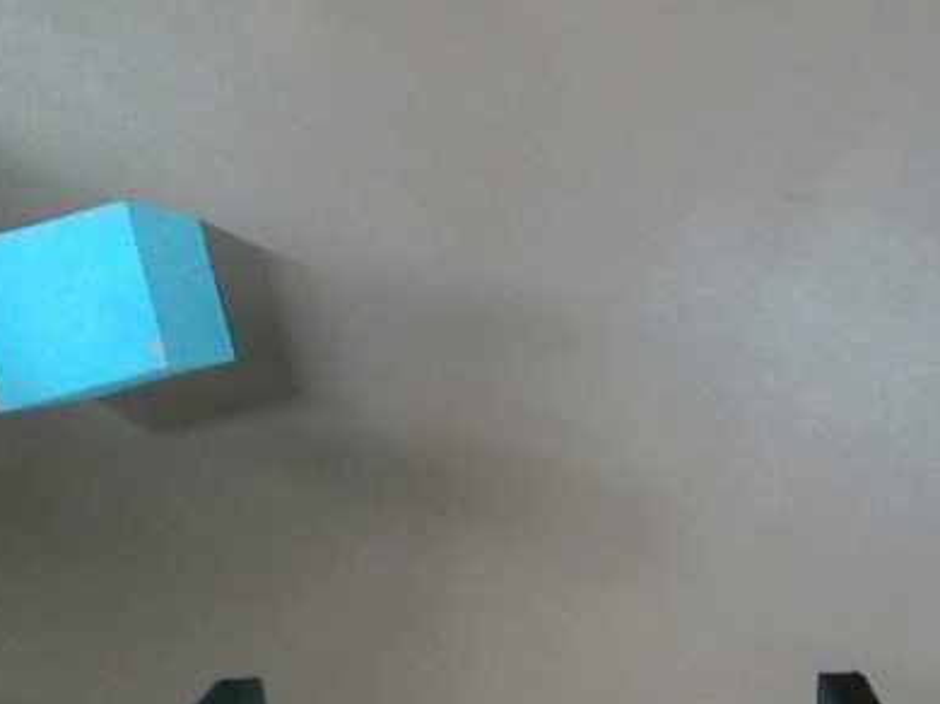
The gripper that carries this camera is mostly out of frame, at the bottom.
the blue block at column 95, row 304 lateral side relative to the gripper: Left
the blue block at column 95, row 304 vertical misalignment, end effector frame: Up 6 cm
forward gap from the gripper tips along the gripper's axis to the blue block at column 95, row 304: 16 cm
